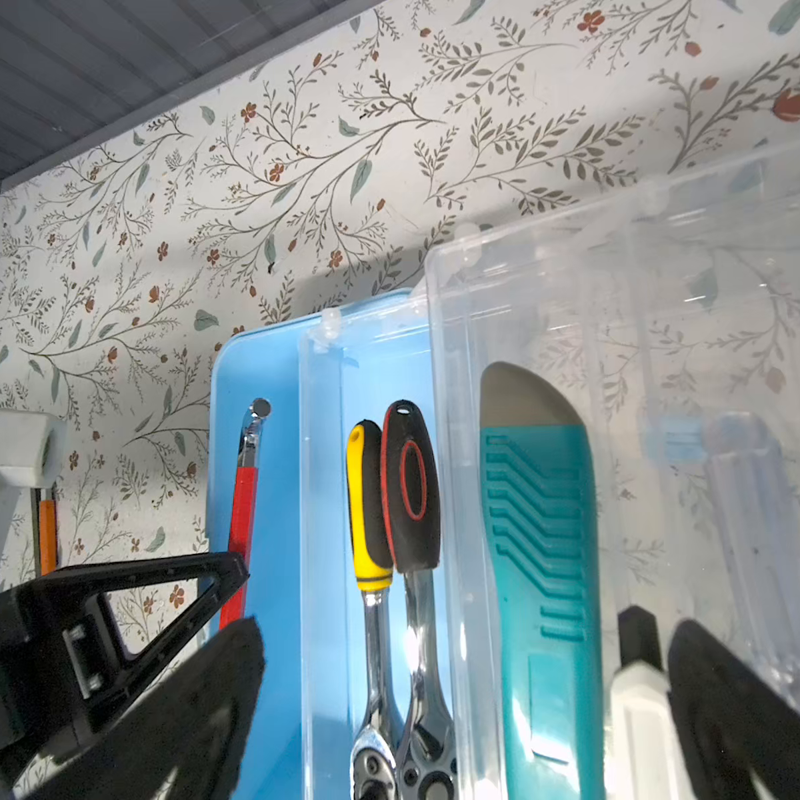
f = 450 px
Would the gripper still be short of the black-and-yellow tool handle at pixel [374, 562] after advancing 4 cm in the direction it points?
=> Yes.
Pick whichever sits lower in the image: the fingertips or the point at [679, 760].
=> The point at [679, 760].
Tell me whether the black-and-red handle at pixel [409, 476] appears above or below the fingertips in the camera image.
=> Above.
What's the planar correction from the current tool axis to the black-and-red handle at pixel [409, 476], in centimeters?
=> Left: 2.0 cm, down: 2.4 cm.
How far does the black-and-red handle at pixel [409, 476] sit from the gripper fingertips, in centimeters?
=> About 9.3 cm.
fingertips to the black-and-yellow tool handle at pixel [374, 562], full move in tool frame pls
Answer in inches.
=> Left: 1.4 in, down: 2.2 in, forward: 3.0 in.
